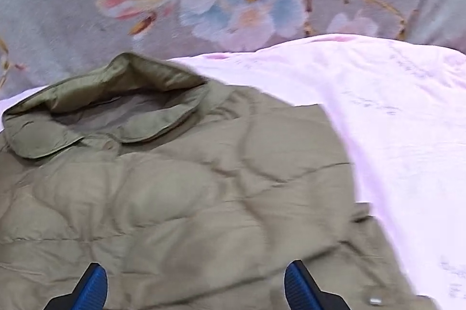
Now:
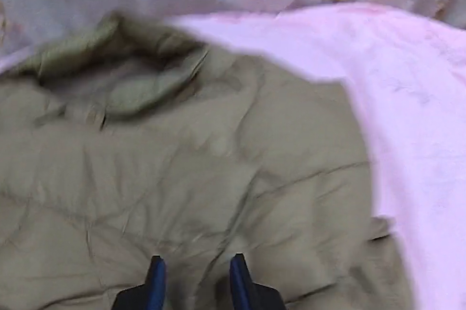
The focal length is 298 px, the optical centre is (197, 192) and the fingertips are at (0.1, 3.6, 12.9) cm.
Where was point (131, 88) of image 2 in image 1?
[144, 119]
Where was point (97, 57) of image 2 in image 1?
[107, 93]
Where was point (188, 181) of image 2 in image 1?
[202, 188]
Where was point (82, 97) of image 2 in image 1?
[95, 129]
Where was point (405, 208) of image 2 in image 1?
[381, 196]
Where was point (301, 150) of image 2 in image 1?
[292, 157]
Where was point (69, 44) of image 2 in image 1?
[83, 80]
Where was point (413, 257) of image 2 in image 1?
[391, 231]
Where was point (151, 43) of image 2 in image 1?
[160, 78]
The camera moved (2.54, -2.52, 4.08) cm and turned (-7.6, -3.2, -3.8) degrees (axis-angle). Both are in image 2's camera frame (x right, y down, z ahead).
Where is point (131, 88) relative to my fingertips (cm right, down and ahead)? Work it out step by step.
In image 1: (144, 119)
Lens distortion: too large to triangulate
Depth by eye ≈ 24.9 cm
Right of the camera ≈ -5.9 cm
Down from the camera ≈ -9.2 cm
Offset = (right, down, depth) − fingertips = (-5.9, -9.2, 24.9) − (0.1, 3.6, 12.9) = (-6.0, -12.8, 12.0) cm
Between the fingers? no
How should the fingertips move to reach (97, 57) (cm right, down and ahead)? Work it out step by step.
In image 1: (107, 93)
Lens distortion: too large to triangulate
Depth by eye ≈ 27.8 cm
Right of the camera ≈ -10.6 cm
Down from the camera ≈ -14.3 cm
Offset = (right, down, depth) − fingertips = (-10.6, -14.3, 27.8) − (0.1, 3.6, 12.9) = (-10.7, -17.9, 14.9) cm
Between the fingers? no
